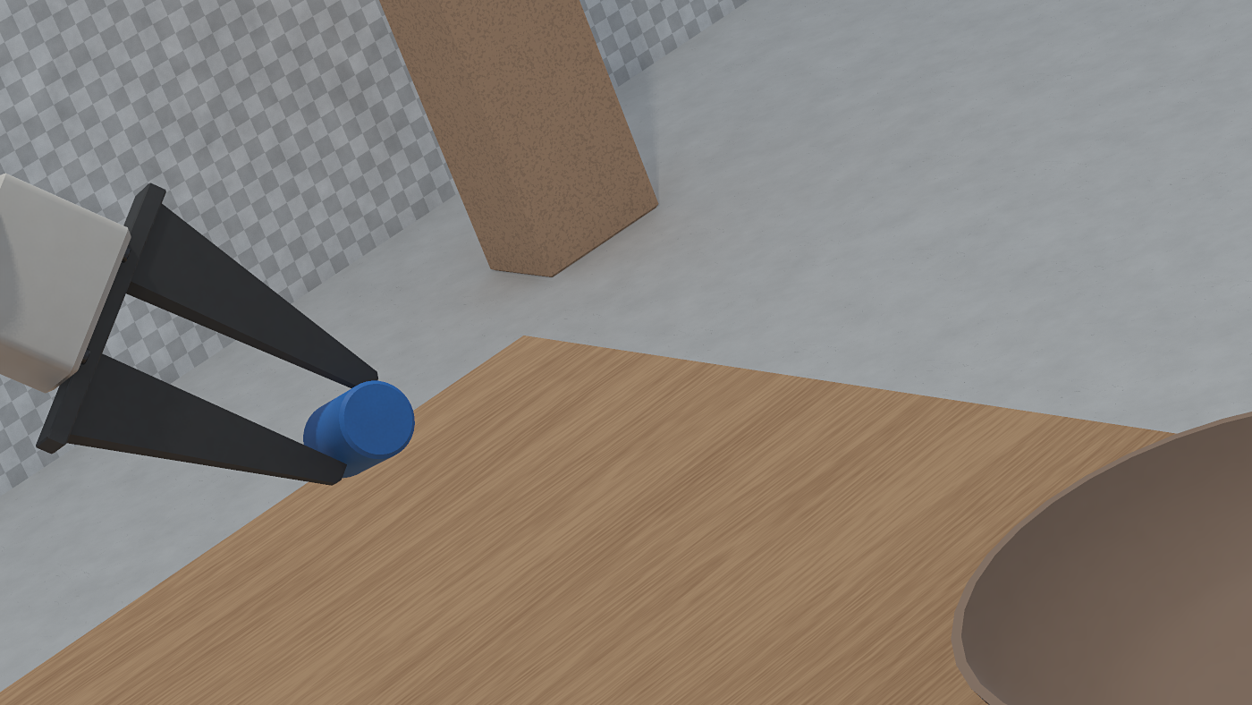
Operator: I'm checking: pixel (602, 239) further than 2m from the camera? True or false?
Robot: true
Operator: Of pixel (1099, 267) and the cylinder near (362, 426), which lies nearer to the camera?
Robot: That's the cylinder near (362, 426).
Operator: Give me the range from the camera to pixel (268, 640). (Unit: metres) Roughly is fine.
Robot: 1.2m.
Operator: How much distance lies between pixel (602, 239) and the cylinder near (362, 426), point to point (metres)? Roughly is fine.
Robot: Estimated: 3.1m.
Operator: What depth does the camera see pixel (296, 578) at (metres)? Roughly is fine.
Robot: Somewhere near 1.2m.
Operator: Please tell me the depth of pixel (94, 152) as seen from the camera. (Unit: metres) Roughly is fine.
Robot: Estimated at 4.1m.
